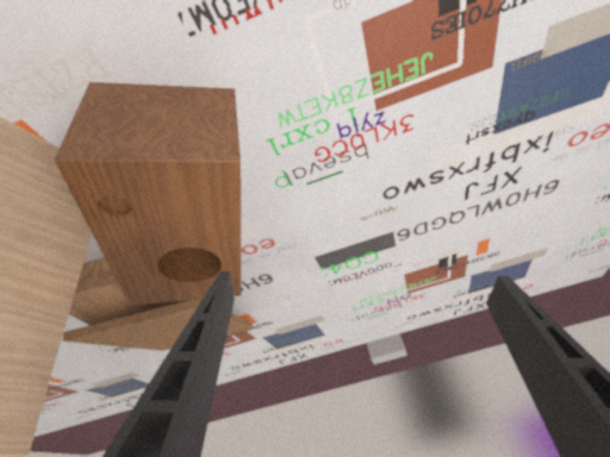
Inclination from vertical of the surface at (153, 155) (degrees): 2
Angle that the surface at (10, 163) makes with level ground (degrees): 90
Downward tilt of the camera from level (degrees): 39
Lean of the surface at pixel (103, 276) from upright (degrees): 0
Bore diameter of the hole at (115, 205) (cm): 1.5
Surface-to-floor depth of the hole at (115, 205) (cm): 0.4
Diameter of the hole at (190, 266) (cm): 3.9
